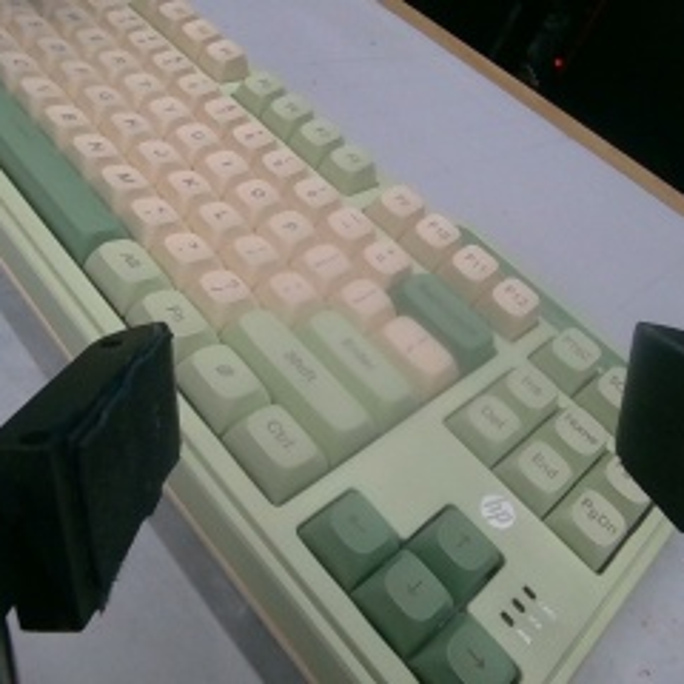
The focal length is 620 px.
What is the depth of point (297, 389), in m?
0.166
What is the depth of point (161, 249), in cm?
18.8
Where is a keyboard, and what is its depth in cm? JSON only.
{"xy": [431, 528], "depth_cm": 15.3}
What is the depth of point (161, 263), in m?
0.188
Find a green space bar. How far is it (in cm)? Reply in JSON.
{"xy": [81, 220], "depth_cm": 18.5}
